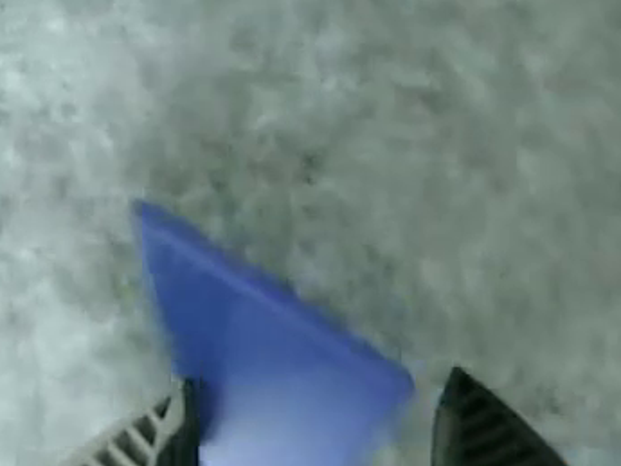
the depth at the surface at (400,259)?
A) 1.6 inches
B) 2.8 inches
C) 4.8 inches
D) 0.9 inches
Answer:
C) 4.8 inches
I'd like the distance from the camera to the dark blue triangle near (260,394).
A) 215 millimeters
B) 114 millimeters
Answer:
B) 114 millimeters
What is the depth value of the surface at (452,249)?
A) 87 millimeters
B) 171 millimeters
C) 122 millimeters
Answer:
C) 122 millimeters
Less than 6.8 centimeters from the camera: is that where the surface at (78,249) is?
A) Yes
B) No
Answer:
B) No
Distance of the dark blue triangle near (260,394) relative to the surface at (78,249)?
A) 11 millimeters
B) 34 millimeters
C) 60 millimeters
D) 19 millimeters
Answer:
B) 34 millimeters
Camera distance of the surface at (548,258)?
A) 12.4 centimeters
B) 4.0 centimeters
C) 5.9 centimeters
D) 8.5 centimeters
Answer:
A) 12.4 centimeters
